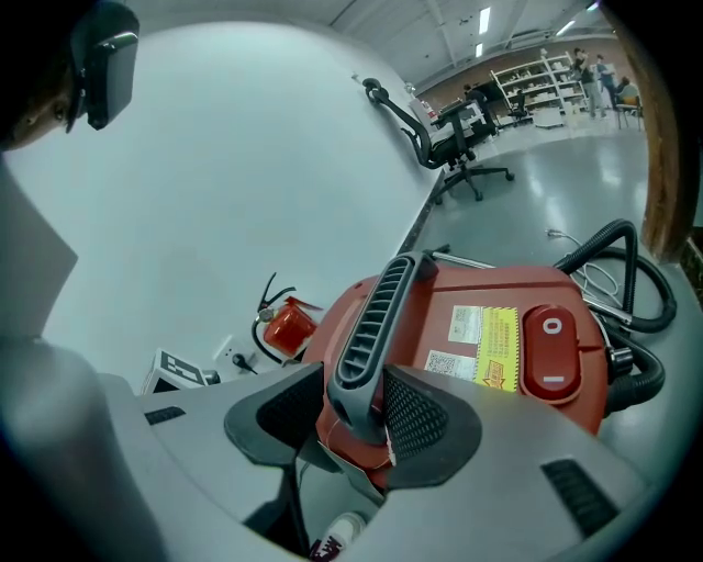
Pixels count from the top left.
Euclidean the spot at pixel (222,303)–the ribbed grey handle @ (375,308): 46.9 cm
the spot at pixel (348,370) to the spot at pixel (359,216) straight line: 73.9 cm
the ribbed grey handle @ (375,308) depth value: 11.5 cm
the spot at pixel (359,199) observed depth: 75.3 cm
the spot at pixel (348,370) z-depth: 9.5 cm
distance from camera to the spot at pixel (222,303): 38.6 cm
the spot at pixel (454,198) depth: 118.3 cm
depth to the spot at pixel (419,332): 11.9 cm
